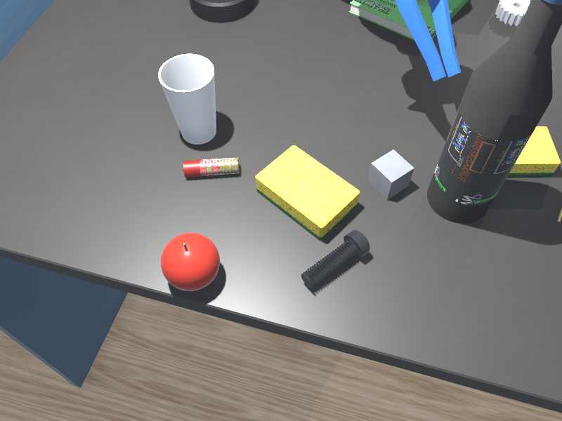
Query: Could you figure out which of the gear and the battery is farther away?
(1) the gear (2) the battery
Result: (1) the gear
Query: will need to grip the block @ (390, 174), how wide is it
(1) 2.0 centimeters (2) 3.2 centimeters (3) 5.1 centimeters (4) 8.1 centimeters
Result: (3) 5.1 centimeters
